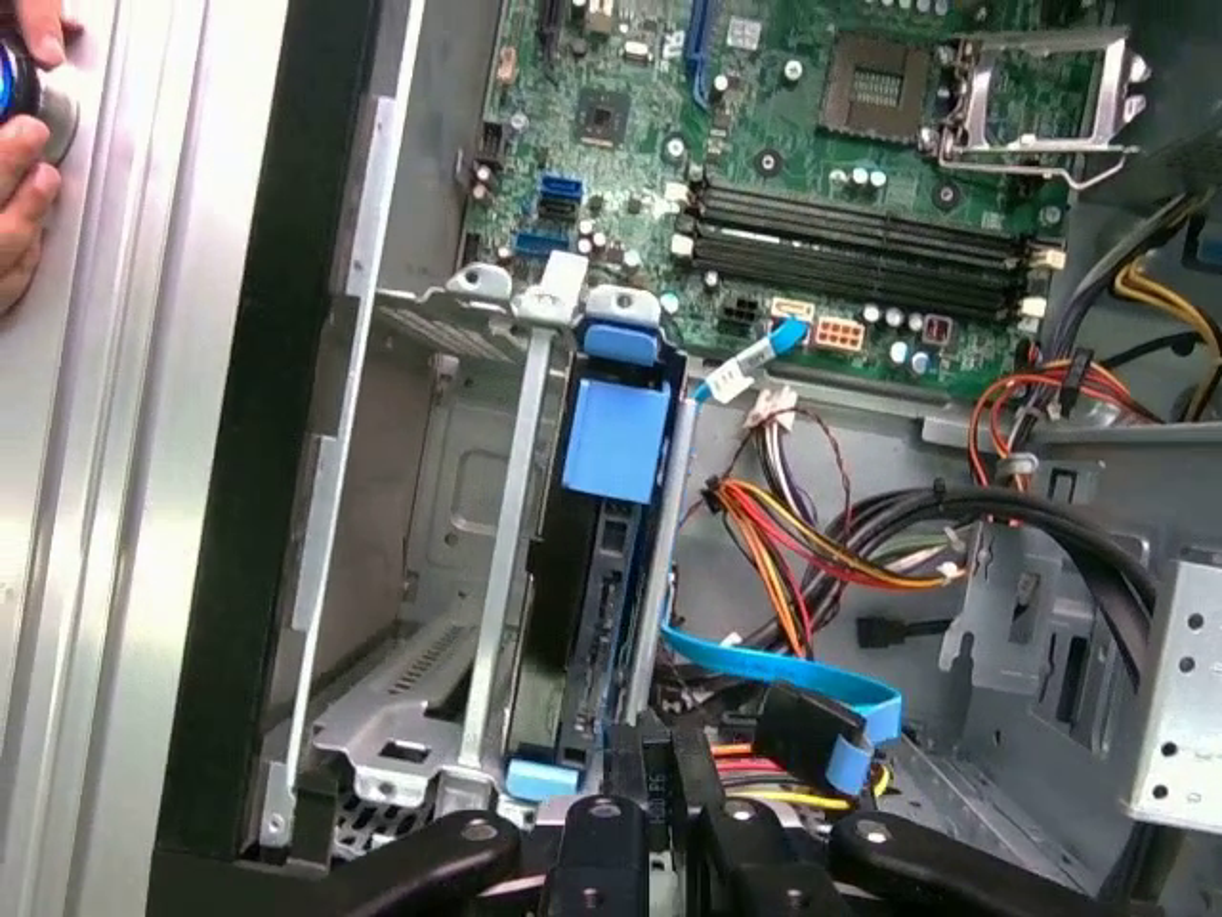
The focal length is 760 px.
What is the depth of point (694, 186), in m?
0.303
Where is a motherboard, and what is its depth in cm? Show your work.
Location: (732, 151)
Opposite edges: (484, 124), (1068, 205)
Size in the image = sqrt((1068 - 484)**2 + (205 - 124)**2) = 590 px
Physical size ~ 24.4 cm
Distance from the camera = focal length * physical size / size in the image = 760 * 24.4 / 590 = 31.4 cm
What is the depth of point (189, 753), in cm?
16.5
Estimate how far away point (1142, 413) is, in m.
0.269
